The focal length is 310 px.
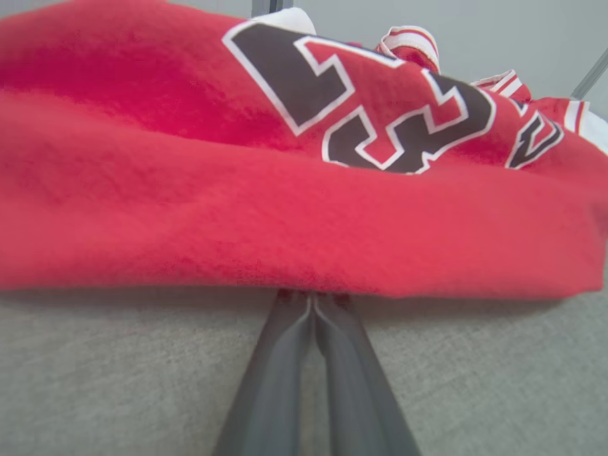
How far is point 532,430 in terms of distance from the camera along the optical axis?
0.322ft

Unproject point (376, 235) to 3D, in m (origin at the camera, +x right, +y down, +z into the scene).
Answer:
(0.022, 0.002, 0.093)

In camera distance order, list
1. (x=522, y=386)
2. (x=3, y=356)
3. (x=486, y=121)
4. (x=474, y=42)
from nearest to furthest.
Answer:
1. (x=3, y=356)
2. (x=522, y=386)
3. (x=486, y=121)
4. (x=474, y=42)

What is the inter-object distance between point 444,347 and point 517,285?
0.033 metres

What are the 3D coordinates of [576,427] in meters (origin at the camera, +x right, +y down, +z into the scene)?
(0.095, 0.070, 0.102)

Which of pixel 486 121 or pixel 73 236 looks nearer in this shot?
pixel 73 236

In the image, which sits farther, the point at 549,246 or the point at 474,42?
the point at 474,42

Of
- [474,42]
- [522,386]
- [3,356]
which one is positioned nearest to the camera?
[3,356]

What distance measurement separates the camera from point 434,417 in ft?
0.311

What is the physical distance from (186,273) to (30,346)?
1.84 inches

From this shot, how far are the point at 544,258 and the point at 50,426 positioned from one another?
158 millimetres

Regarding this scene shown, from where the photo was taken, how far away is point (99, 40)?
103 millimetres

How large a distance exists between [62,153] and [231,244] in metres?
0.056

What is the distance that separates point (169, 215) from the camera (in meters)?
0.088

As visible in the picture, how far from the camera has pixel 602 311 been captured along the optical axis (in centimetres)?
13.9

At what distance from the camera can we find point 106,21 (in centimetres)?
10.0

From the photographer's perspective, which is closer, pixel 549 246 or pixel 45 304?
pixel 45 304

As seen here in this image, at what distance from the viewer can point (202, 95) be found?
4.25 inches

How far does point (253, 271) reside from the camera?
84 millimetres

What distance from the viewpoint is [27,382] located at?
0.260 ft

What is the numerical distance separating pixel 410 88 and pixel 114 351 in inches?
5.12

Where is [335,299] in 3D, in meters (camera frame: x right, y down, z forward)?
(0.009, 0.020, 0.086)

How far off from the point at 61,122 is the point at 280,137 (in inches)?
2.68
